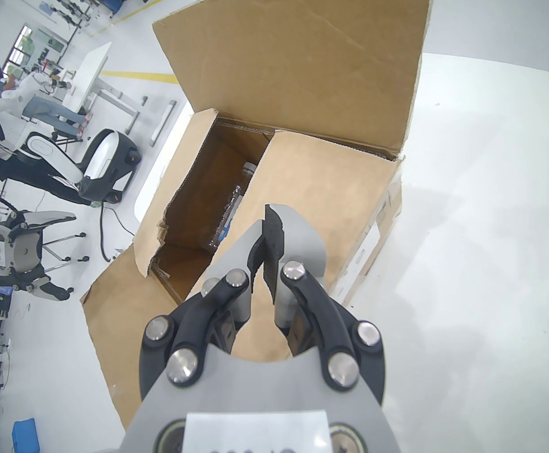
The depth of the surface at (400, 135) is 6 inches.
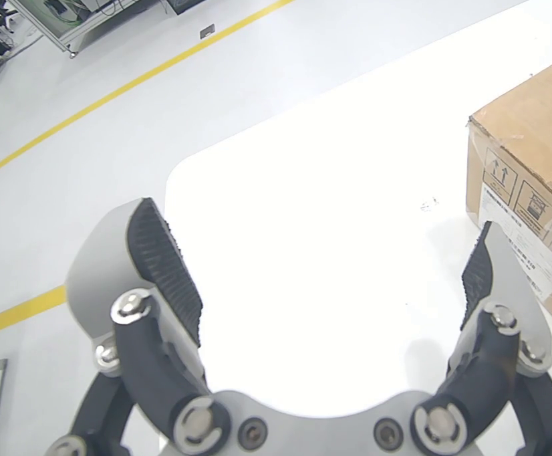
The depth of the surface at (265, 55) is 70 inches.
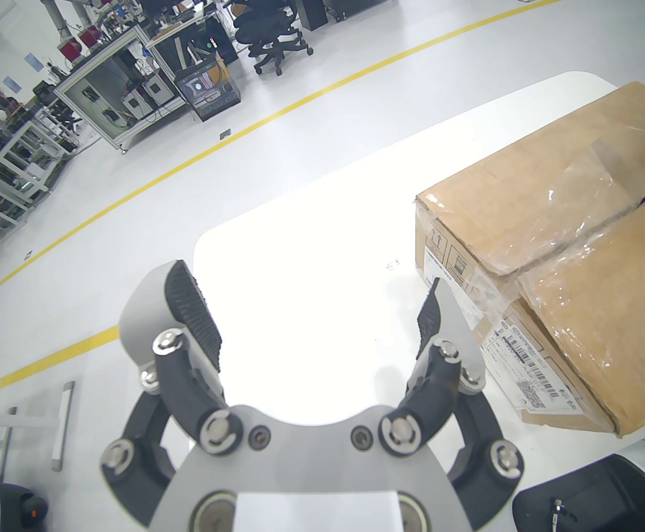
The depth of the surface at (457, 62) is 63 inches.
